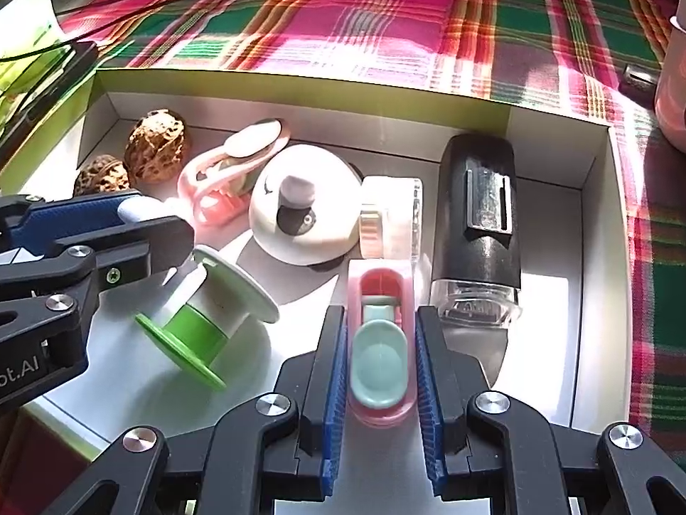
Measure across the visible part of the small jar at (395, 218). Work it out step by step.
Actual span ≈ 1.8 cm
Opposite edges: (361, 217), (422, 219)
Span in the image = sqrt((422 - 361)^2 + (219 - 217)^2) = 61 px
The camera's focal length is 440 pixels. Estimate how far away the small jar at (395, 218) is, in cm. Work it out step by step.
Distance = focal length * actual span / span in the image = 440 * 1.8 / 61 = 13.0 cm
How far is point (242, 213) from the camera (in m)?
0.162
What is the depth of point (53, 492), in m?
0.096
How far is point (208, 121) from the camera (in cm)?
19.0
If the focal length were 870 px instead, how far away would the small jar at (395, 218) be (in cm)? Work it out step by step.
Distance = focal length * actual span / span in the image = 870 * 1.8 / 61 = 25.7 cm
